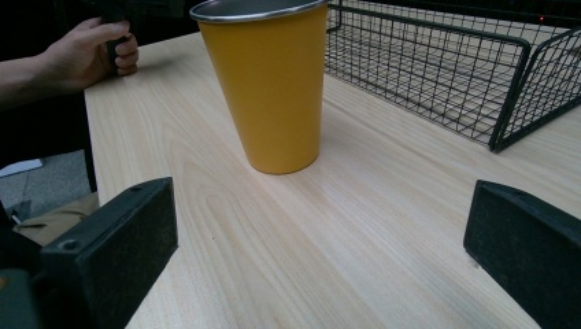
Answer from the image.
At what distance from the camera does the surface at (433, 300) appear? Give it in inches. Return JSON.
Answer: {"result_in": 5.5}
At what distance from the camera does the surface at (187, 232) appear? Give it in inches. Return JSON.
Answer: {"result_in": 7.4}
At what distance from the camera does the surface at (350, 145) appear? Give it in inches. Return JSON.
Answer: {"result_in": 9.6}
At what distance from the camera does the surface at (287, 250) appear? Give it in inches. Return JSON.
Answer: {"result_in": 6.7}
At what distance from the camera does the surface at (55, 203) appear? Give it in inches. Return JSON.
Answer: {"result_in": 50.1}
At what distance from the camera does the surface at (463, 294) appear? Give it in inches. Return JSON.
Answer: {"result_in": 5.5}
